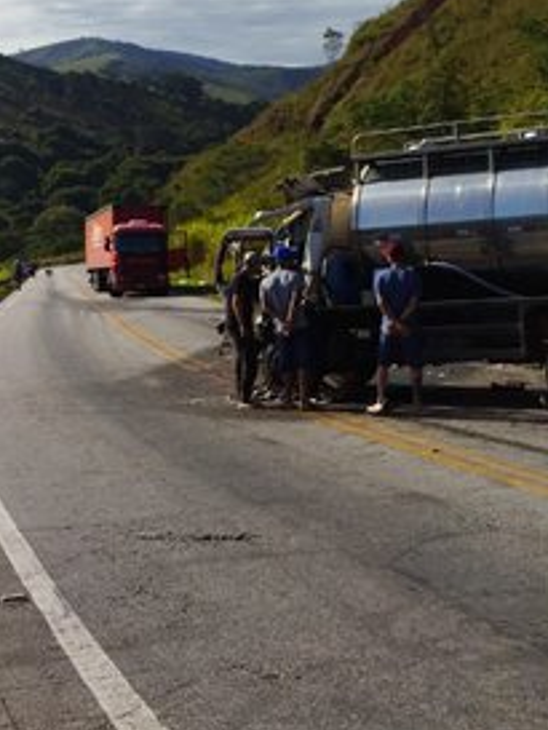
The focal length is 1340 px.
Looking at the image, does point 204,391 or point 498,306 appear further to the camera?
point 204,391

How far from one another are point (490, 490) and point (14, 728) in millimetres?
4460

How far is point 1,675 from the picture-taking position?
573cm

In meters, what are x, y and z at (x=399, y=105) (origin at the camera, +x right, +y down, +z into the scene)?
(5.31, -10.89, 55.61)

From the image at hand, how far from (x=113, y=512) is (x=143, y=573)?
5.85 feet

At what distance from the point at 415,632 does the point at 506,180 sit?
860 cm

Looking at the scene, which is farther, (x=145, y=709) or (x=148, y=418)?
(x=148, y=418)

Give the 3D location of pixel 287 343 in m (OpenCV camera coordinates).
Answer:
(0.14, -0.24, 14.23)

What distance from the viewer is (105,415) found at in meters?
14.4

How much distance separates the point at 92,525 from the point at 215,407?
241 inches

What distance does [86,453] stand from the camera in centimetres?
1171

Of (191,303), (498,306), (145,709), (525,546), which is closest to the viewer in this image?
(145,709)

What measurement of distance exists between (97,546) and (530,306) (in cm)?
668

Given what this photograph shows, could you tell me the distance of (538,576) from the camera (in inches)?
261

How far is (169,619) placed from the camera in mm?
6314

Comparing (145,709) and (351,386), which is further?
(351,386)

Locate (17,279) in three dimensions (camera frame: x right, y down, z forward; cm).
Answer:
(-1201, -403, 6302)

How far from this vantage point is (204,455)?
11.2 meters

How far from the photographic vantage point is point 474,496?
8741 millimetres

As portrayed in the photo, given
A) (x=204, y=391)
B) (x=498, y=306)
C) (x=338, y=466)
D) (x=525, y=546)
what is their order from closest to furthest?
(x=525, y=546) < (x=338, y=466) < (x=498, y=306) < (x=204, y=391)

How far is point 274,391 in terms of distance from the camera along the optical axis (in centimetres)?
1493

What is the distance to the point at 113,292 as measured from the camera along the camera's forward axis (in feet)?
157

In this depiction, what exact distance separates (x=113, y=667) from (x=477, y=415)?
7.66 m
